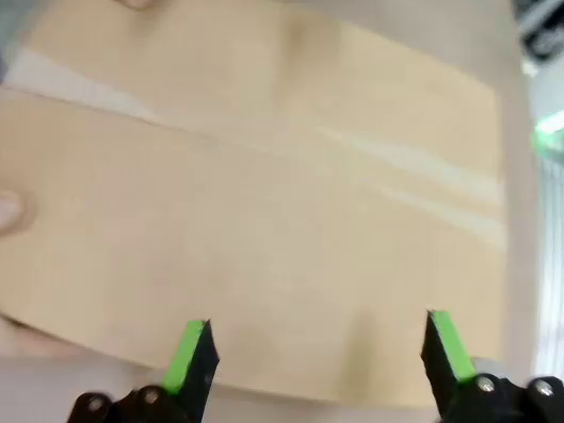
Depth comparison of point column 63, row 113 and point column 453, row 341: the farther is point column 63, row 113.
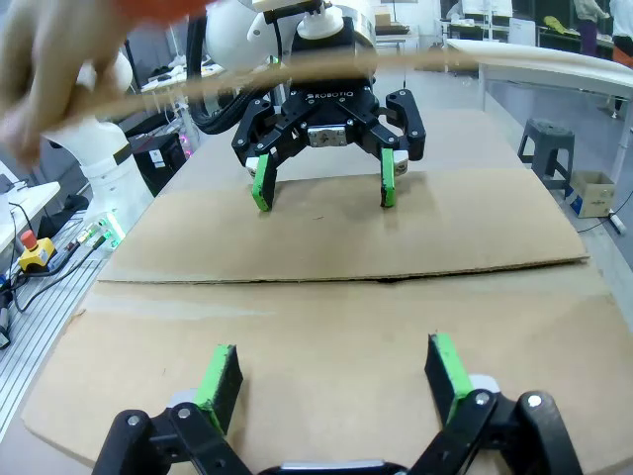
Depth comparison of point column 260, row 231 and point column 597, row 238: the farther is point column 597, row 238.
